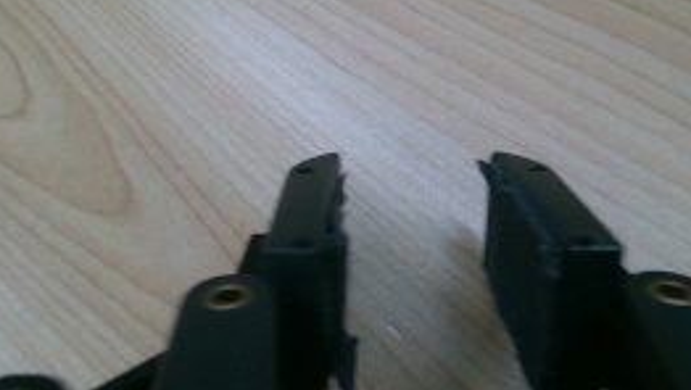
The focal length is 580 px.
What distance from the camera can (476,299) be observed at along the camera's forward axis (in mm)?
112

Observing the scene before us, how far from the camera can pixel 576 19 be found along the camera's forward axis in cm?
14.2

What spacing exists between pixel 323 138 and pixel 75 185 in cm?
5.4

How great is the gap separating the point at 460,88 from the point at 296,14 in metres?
0.046

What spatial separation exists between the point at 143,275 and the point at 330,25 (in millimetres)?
74

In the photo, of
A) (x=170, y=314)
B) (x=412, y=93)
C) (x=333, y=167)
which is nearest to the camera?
(x=333, y=167)

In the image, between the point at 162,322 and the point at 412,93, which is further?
the point at 412,93

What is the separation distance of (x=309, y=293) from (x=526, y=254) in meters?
0.029

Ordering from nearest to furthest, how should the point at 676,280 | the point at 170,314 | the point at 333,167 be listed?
the point at 676,280, the point at 333,167, the point at 170,314

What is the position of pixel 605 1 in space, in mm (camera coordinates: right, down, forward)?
(68, -51, 144)

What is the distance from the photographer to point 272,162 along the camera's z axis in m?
0.126

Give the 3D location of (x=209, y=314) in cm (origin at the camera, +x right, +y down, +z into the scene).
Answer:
(-1.5, 1.3, 6.4)

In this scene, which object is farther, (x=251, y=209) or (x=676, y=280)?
(x=251, y=209)

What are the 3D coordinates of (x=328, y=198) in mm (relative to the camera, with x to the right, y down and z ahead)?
(-2, 0, 81)

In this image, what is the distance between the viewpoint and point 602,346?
0.232ft

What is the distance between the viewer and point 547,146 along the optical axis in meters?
0.126

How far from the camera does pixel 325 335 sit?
0.074 m

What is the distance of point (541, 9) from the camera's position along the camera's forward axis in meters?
0.143

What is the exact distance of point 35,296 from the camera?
0.114 m

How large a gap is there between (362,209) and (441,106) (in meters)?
0.032

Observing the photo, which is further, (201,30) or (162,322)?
(201,30)

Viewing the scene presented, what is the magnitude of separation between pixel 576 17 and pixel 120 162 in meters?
0.116

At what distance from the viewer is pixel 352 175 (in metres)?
0.124
